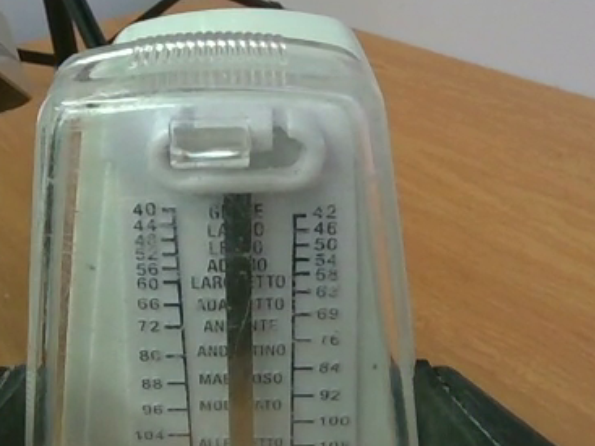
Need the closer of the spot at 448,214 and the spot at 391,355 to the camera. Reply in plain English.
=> Looks like the spot at 391,355.
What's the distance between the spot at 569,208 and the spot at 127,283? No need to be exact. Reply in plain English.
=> approx 15 inches
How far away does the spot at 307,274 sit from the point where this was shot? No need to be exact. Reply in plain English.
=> About 3 inches.
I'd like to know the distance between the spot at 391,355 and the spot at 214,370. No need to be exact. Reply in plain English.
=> 1 inch or so.
